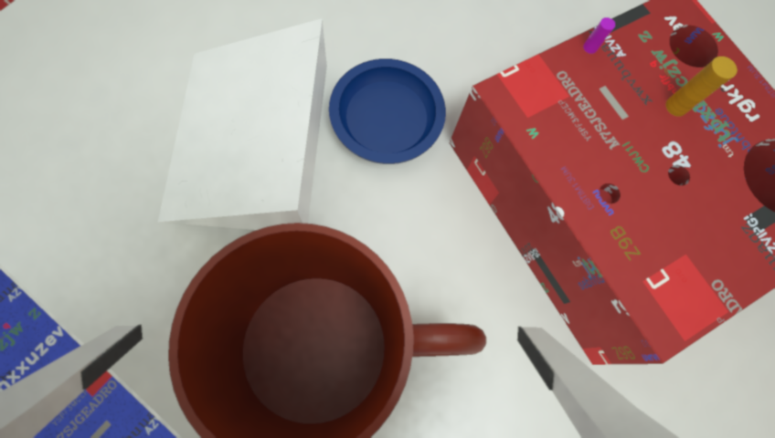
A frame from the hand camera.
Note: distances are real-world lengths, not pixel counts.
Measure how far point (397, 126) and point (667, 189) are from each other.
0.12 metres

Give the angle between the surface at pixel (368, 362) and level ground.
0°

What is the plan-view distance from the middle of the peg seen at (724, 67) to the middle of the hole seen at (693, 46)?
0.03 metres

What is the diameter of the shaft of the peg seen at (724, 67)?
0.01 metres

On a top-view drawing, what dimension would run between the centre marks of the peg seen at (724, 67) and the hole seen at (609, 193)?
0.05 metres

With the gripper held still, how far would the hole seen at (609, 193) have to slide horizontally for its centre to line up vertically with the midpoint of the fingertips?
0.12 metres

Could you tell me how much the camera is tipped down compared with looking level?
73°

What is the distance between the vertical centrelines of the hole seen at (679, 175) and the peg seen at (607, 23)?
0.06 metres

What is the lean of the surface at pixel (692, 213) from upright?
90°

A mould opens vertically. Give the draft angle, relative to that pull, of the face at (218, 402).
2°

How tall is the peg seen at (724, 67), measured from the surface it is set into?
0.03 metres

